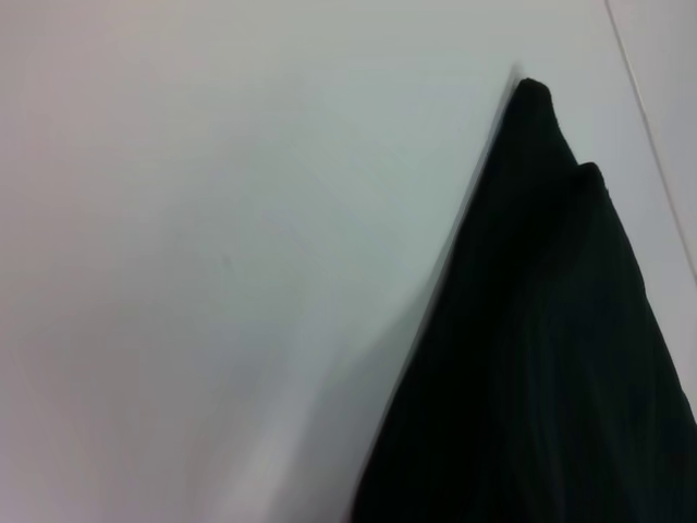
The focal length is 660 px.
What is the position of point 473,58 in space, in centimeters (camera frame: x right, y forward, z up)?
(4.7, 23.9, 7.4)

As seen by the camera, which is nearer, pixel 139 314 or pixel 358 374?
pixel 139 314

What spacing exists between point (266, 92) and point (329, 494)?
10.6 centimetres

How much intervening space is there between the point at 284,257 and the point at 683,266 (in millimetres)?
367

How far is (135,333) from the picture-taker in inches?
5.31

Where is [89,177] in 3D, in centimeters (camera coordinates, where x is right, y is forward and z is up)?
(-4.8, 12.8, 1.7)

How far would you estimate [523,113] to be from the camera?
0.262 metres

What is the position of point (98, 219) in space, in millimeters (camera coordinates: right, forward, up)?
(-47, 129, 9)

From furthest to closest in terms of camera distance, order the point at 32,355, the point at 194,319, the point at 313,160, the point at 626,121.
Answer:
the point at 626,121 > the point at 313,160 > the point at 194,319 > the point at 32,355

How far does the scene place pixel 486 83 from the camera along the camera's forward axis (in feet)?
0.808

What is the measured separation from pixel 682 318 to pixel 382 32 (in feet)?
1.109

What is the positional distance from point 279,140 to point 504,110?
0.125 m

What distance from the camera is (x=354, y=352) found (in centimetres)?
18.8

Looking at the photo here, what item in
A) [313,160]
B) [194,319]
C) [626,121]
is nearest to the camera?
[194,319]

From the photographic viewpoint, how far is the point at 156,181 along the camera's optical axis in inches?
5.47

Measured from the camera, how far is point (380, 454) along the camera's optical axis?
197 millimetres

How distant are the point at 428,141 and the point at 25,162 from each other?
0.132 m

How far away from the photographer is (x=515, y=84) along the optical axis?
0.265 meters

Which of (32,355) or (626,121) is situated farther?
(626,121)

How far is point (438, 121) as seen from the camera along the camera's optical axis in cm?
22.1

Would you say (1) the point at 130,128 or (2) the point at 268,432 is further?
(2) the point at 268,432

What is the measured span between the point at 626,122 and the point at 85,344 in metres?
0.320

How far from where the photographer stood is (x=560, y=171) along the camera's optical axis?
0.270 metres
